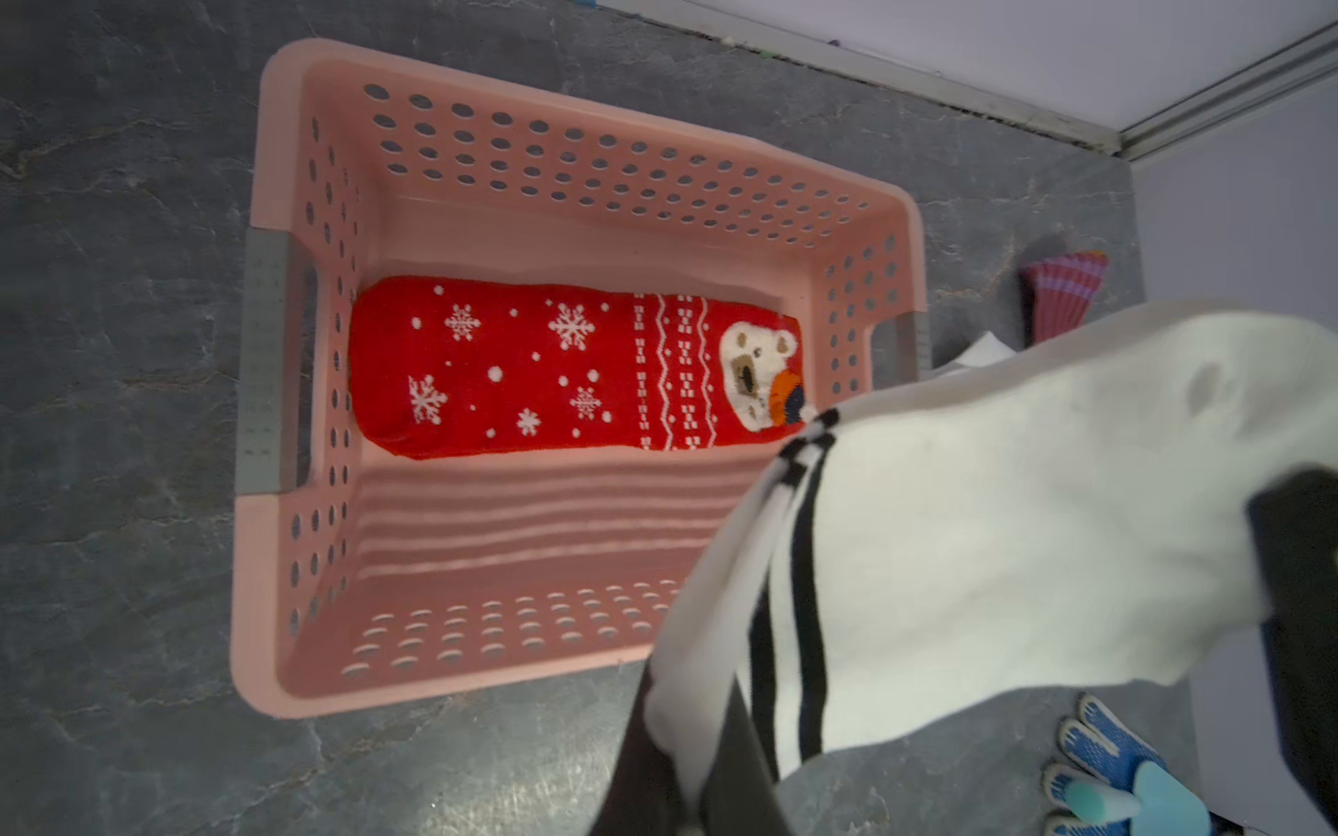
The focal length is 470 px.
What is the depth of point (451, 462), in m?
0.238
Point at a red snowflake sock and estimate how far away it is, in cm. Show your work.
Pixel: (485, 367)
Opposite edges: (574, 287), (580, 446)
Size in pixels = √((580 − 574)² + (446 − 287)²) = 159 px
Real size ≈ 7.9 cm
Distance = focal length × real size / size in pixels = 470 × 7.9 / 159 = 23.4 cm
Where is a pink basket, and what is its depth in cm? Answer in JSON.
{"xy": [425, 169], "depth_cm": 22.3}
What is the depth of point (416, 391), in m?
0.223
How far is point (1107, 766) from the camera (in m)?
0.409
